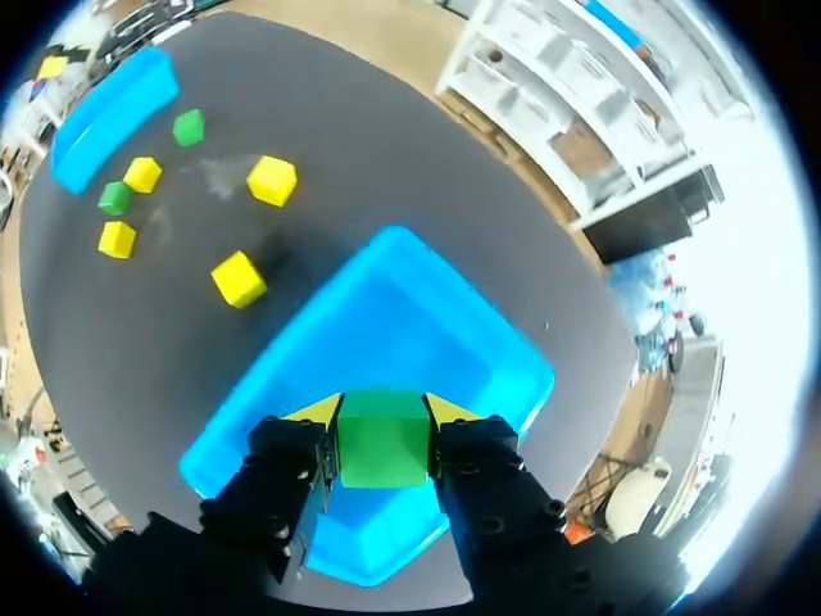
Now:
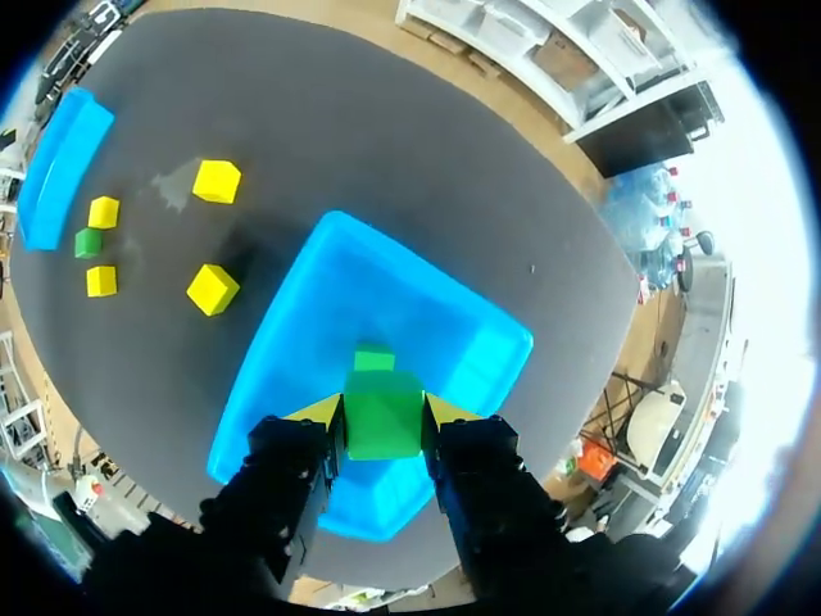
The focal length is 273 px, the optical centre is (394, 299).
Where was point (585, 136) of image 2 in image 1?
[592, 224]
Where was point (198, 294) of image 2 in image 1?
[223, 280]
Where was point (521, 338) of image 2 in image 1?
[543, 376]
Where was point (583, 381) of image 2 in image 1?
[582, 440]
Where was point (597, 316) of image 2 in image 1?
[599, 377]
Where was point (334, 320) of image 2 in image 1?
[359, 341]
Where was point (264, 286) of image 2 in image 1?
[290, 294]
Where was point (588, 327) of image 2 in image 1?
[590, 387]
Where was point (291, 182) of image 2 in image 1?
[341, 203]
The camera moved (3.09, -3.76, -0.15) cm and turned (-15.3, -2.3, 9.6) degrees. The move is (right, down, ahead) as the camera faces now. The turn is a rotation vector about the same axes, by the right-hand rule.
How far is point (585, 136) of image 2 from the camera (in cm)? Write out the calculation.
Match in image 1: (592, 224)
Lens distortion: too large to triangulate
Estimated depth ≈ 96.4 cm
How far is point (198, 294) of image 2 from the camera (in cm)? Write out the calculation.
Match in image 1: (223, 280)
Lens distortion: too large to triangulate
Estimated depth ≈ 17.6 cm
